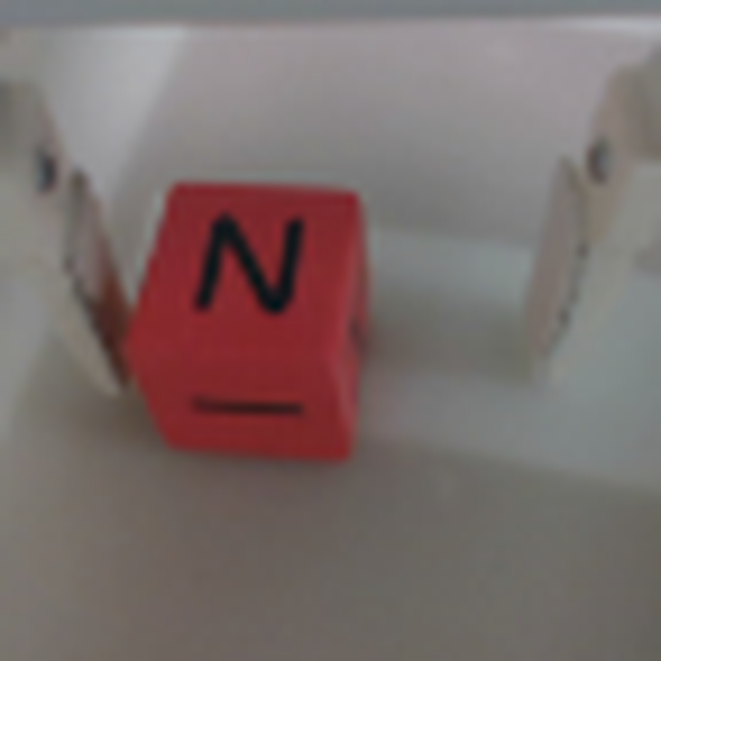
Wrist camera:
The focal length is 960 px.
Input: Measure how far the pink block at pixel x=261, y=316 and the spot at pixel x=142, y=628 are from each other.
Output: 6.1 centimeters.
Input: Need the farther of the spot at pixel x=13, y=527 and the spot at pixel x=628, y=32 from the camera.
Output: The spot at pixel x=628, y=32.
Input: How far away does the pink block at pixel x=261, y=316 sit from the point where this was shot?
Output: 15.5 centimeters.
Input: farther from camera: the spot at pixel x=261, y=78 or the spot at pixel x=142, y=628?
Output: The spot at pixel x=261, y=78.
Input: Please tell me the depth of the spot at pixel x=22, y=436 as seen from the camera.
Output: 18.8 centimeters.
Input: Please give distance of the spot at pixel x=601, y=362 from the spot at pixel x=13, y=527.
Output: 11.9 centimeters.
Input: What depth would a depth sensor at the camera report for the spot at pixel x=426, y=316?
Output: 20.2 centimeters.
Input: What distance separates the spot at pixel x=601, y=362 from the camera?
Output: 19.7 centimeters.
